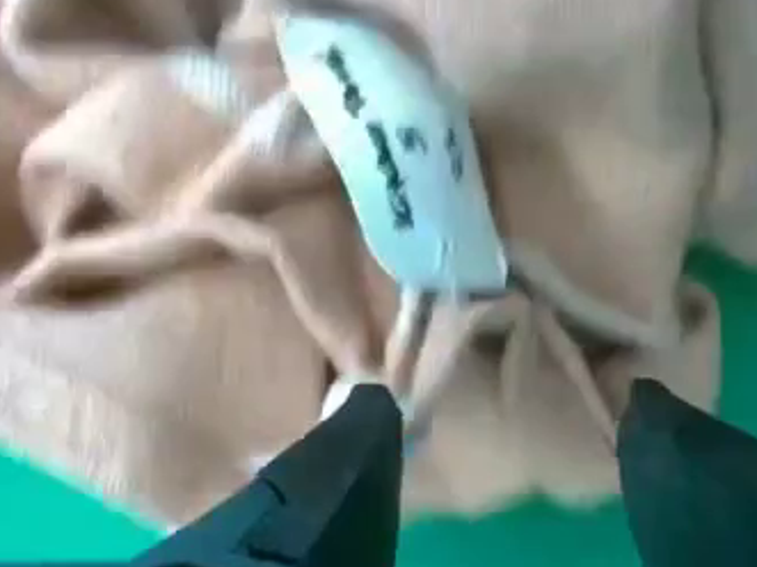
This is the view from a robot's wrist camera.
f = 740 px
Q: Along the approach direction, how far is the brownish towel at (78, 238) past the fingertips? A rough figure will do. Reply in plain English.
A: To be level with the brownish towel at (78, 238), the gripper must still advance 4cm.
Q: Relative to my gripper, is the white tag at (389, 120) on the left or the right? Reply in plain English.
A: With respect to the fingers, the white tag at (389, 120) is located on the left.
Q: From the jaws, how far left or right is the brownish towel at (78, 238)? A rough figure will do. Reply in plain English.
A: The left/right displacement of the brownish towel at (78, 238) relative to the tool tip is 8cm left.
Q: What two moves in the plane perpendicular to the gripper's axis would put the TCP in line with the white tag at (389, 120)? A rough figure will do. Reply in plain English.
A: To line the gripper up with the white tag at (389, 120) in its own frame, it should move 2cm left and 4cm up.
